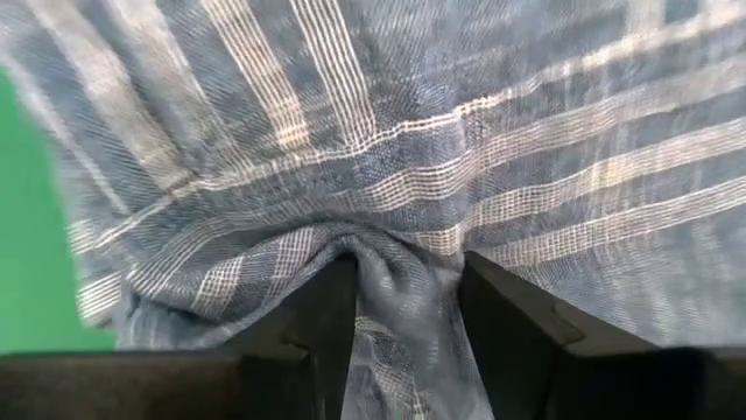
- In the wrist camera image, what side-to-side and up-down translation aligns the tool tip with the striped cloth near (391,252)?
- 0.2 in left and 0.4 in up
